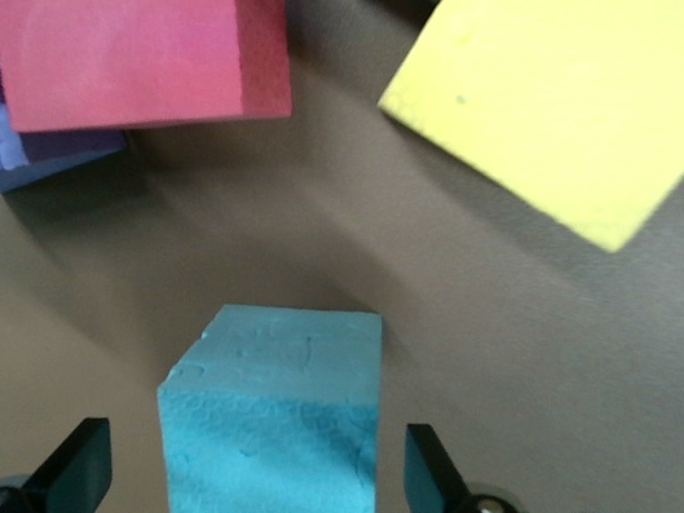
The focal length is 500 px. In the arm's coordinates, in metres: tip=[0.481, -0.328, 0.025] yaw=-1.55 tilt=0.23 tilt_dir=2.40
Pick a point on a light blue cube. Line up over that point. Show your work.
Light blue cube: pixel (273, 447)
Where the gripper would land: (258, 448)
Error right in the image ≈ 0.011 m
Error up in the image ≈ 0.023 m
Image right, in the arm's axes = (cos(yaw), sin(yaw)) = (cos(-1.55), sin(-1.55)) = (0.021, -1.000)
Image up, in the arm's axes = (-sin(yaw), cos(yaw)) = (1.000, 0.021)
Move = error right · image right + error up · image up = 0.011 · (0.021, -1.000) + 0.023 · (1.000, 0.021) = (0.023, -0.011) m
New position = tip + move = (0.481, -0.328) + (0.023, -0.011) = (0.504, -0.339) m
Length of the move = √(0.023² + (-0.011)²) = 0.025 m
Lined up already (within 0.02 m)? 0.025 ≥ 0.02, so no
